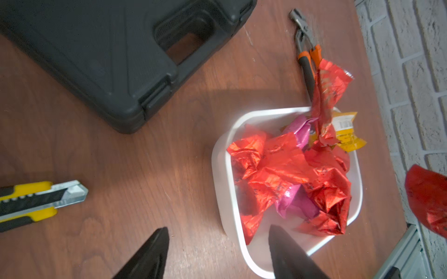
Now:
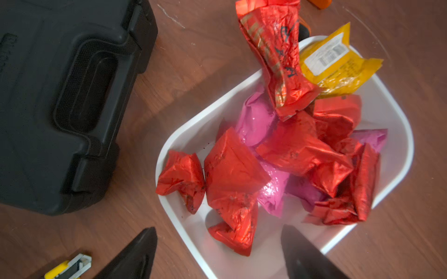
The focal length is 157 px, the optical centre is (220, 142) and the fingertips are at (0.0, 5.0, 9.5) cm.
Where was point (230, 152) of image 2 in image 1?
[288, 148]
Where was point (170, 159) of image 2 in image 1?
[248, 130]
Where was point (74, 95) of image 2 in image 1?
[174, 27]
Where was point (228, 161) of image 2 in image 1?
[285, 153]
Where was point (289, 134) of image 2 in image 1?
[321, 156]
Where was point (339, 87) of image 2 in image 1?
[343, 145]
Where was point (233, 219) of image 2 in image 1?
[262, 203]
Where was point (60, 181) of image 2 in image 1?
[145, 90]
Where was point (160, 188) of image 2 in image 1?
[231, 148]
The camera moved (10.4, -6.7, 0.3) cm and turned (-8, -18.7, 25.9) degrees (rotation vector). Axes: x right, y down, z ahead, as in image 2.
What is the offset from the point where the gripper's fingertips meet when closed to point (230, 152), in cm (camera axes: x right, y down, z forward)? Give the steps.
In image 1: (288, 148)
Lens distortion: small
With the camera's turn undone = (288, 148) rotated by (8, 18.7, -25.9) degrees = (351, 74)
Shift in x = 351 − 230 = 121 px
Pixels from centre = 351 − 220 = 131 px
Depth = (focal length × move right − pixels from centre × move ahead) ÷ shift = (157 × 10.4 − 131 × 0.3) ÷ 121 = (1632.8 − 39.3) ÷ 121 = 1593.5 ÷ 121 = 13.2 cm
Right of the camera = (x − centre x) × depth ÷ focal length = (230 − 220) × 13.2 ÷ 157 = 0.8 cm
Down from the camera = (y − centre y) × depth ÷ focal length = (152 − 142) × 13.2 ÷ 157 = 0.8 cm
Offset = (right, down, depth) − fingertips = (0.8, 0.8, 13.2) − (0.0, 5.0, 9.5) = (0.8, -4.2, 3.7) cm
Between the fingers? no
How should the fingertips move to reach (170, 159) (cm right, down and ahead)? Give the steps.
In image 1: (248, 130)
Lens distortion: small
With the camera's turn undone = (248, 130) rotated by (8, 18.7, -25.9) degrees = (291, 80)
Shift in x = 291 − 170 = 121 px
Pixels from centre = 291 − 220 = 71 px
Depth = (focal length × move right − pixels from centre × move ahead) ÷ shift = (157 × 10.4 − 71 × 0.3) ÷ 121 = (1632.8 − 21.3) ÷ 121 = 1611.5 ÷ 121 = 13.3 cm
Right of the camera = (x − centre x) × depth ÷ focal length = (170 − 220) × 13.3 ÷ 157 = -4.2 cm
Down from the camera = (y − centre y) × depth ÷ focal length = (159 − 142) × 13.3 ÷ 157 = 1.4 cm
Offset = (right, down, depth) − fingertips = (-4.2, 1.4, 13.3) − (0.0, 5.0, 9.5) = (-4.2, -3.6, 3.8) cm
Between the fingers? no
